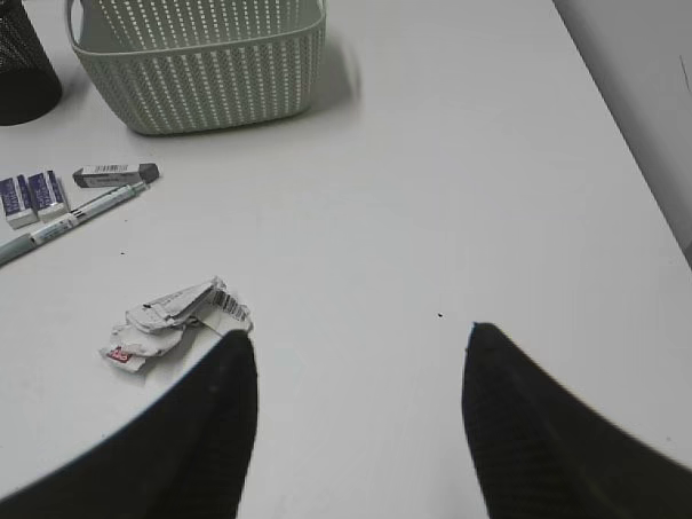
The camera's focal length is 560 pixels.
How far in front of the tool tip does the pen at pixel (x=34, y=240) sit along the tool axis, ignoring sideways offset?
11.5 in
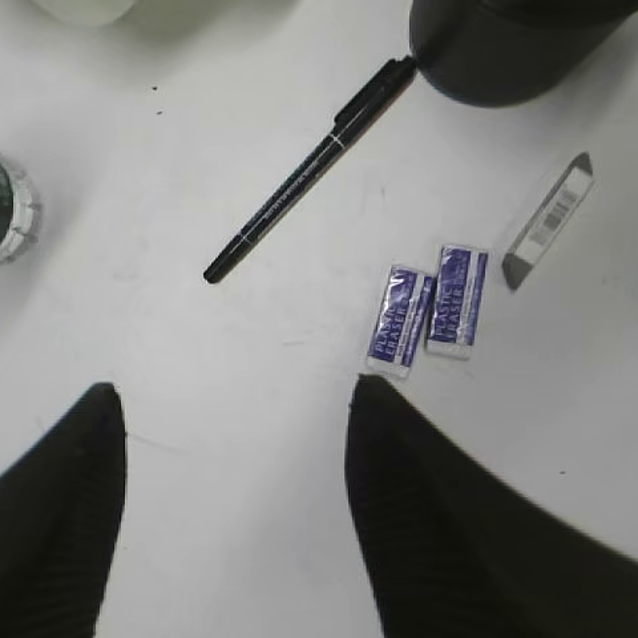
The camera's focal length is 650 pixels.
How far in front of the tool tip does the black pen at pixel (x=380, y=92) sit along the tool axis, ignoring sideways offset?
8.7 in
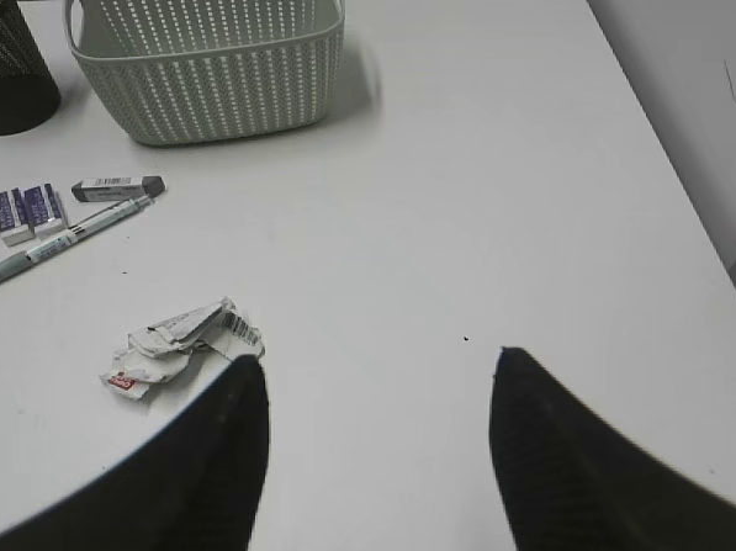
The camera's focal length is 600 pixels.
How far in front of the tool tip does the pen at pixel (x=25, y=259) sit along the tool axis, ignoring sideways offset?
11.4 in
